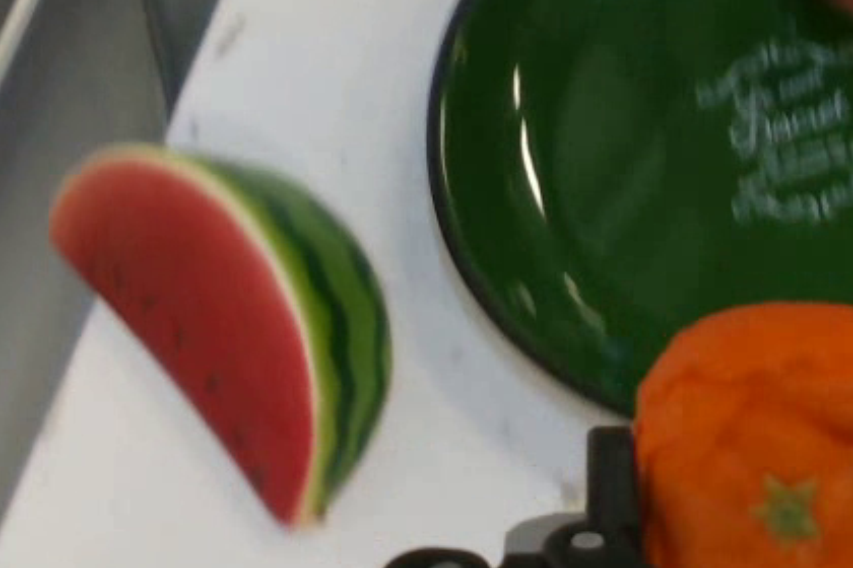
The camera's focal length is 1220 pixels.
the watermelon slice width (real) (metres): 0.075
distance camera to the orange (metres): 0.157
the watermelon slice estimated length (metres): 0.123
